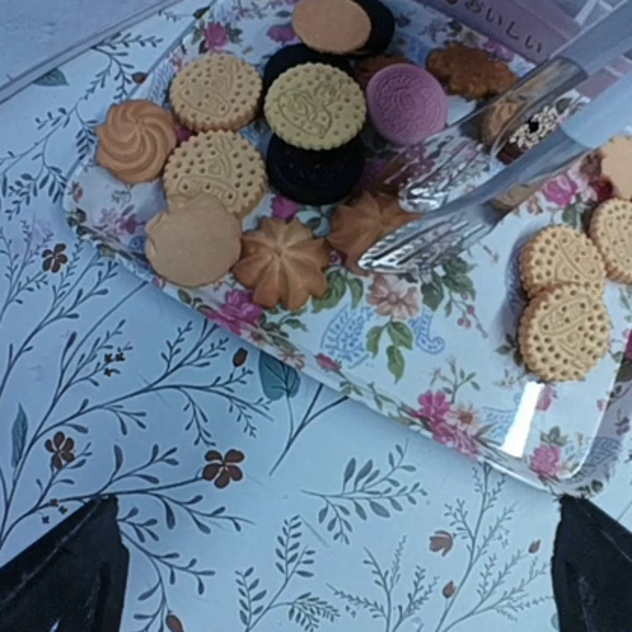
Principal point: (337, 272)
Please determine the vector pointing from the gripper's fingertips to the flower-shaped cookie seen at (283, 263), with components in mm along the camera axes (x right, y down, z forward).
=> [-24, -56, 126]
